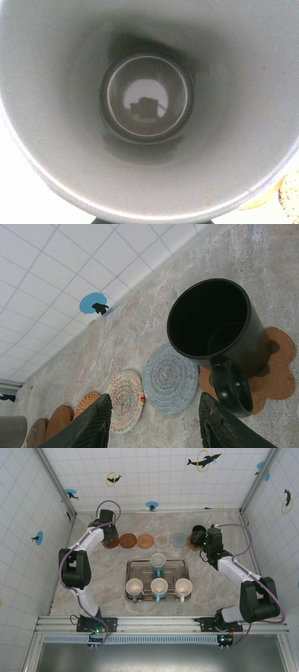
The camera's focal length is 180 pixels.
How much approach distance remains between the fingertips and the cork coaster seen at (275,373)? A rough figure will do. ~90 millimetres
Would the gripper have to move left or right to meet the cork coaster seen at (275,373)? right
